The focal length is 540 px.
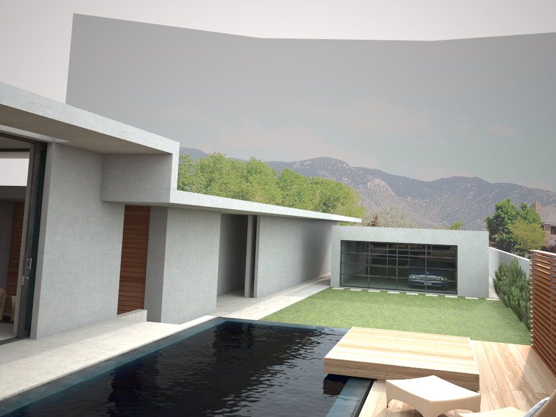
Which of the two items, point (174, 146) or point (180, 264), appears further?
point (180, 264)

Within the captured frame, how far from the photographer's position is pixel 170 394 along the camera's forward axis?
655 centimetres

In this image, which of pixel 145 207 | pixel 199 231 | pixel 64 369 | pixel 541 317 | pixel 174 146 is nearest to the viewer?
pixel 64 369

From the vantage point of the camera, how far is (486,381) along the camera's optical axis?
7582mm

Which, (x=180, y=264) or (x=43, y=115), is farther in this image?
(x=180, y=264)

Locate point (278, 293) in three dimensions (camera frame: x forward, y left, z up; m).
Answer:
(21.58, -0.03, -3.31)

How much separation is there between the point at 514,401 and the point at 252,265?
1401 centimetres

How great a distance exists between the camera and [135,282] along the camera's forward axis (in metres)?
13.6

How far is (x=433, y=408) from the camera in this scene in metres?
5.72

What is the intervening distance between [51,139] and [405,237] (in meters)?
18.0

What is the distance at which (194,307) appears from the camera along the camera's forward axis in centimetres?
1483

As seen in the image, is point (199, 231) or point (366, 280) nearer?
point (199, 231)

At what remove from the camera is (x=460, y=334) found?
46.8 ft

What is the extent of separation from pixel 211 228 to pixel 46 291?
6816 millimetres

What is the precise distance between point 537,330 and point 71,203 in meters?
8.51

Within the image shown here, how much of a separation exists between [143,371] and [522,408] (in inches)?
188

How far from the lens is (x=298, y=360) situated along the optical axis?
840cm

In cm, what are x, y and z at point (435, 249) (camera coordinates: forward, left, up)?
(2394, -692, -180)

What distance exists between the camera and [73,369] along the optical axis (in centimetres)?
746

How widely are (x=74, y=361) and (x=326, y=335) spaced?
4.51m

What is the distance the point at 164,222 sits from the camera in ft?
43.2

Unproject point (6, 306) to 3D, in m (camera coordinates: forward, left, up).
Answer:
(14.76, 7.24, -2.60)

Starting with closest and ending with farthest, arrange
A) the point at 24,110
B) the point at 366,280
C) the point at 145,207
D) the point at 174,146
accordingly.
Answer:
1. the point at 24,110
2. the point at 174,146
3. the point at 145,207
4. the point at 366,280
